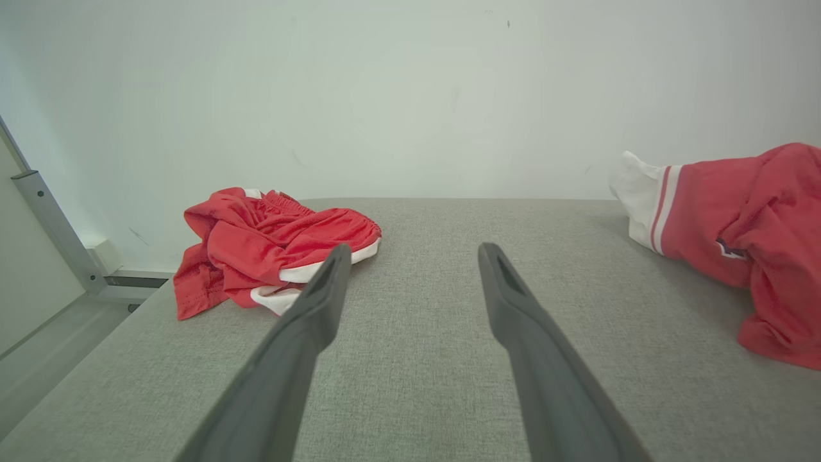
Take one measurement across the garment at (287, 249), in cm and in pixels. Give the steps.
True span ≈ 19.4 cm
Edge pixels: (183, 255), (378, 244)
Apparent span = sqrt((378 - 183)^2 + (255 - 244)^2) = 195 px
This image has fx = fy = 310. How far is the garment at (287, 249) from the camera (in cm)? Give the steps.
Distance = focal length * true span / apparent span = 310 * 19.4 / 195 = 30.8 cm
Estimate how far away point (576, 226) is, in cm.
38.0
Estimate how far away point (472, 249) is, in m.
0.34
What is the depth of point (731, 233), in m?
0.23
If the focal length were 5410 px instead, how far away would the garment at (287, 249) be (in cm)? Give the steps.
Distance = focal length * true span / apparent span = 5410 * 19.4 / 195 = 538.2 cm
